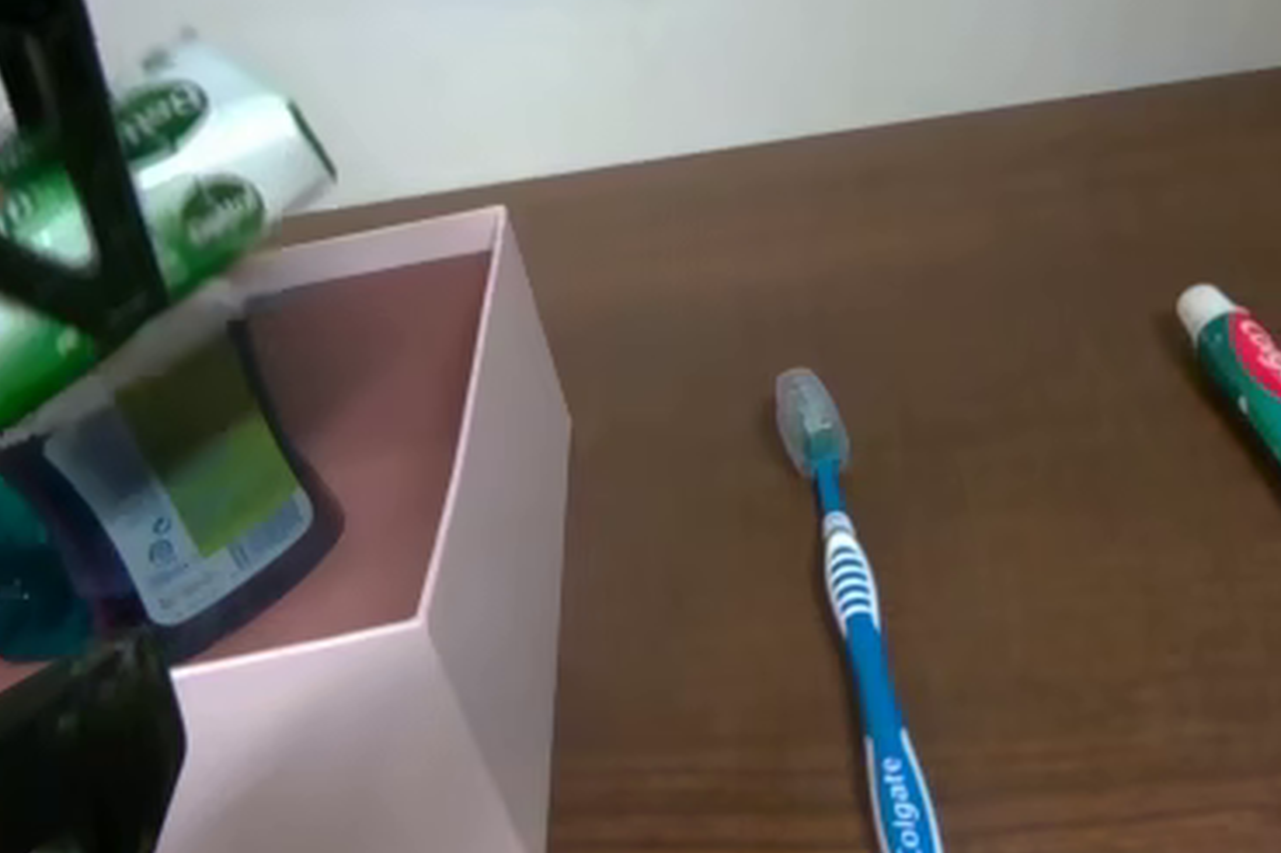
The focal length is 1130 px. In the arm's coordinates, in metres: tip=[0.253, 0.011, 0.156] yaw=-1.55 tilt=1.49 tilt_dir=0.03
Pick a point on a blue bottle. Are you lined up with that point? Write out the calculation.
Blue bottle: pixel (140, 506)
Where the gripper would land, going straight down: below the picture
Offset right in the picture ≈ -0.192 m
Offset up in the picture ≈ 0.185 m
Picture right, in the arm's axes = (cos(yaw), sin(yaw)) = (cos(-1.55), sin(-1.55)) = (0.021, -1.000)
Picture up, in the arm's axes = (-sin(yaw), cos(yaw)) = (1.000, 0.021)
Move = offset right × picture right + offset up × picture up = -0.192 × (0.021, -1.000) + 0.185 × (1.000, 0.021) = (0.181, 0.196) m
Goal = tip + move = (0.253, 0.011) + (0.181, 0.196) = (0.434, 0.207) m
Distance to move = √(0.181² + 0.196²) = 0.267 m
Lined up (within 0.02 m)? 0.267 ≥ 0.02, so no
